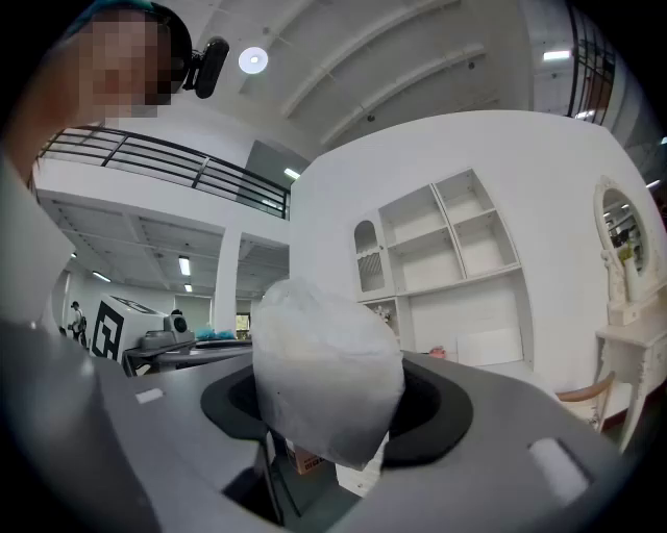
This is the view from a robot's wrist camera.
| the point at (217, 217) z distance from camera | 1.72 metres |
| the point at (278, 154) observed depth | 3.19 metres |
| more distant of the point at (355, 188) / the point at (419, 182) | The point at (355, 188) |
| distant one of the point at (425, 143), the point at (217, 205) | The point at (217, 205) |
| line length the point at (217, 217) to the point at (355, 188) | 1.78 metres |
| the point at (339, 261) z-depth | 1.68 metres |
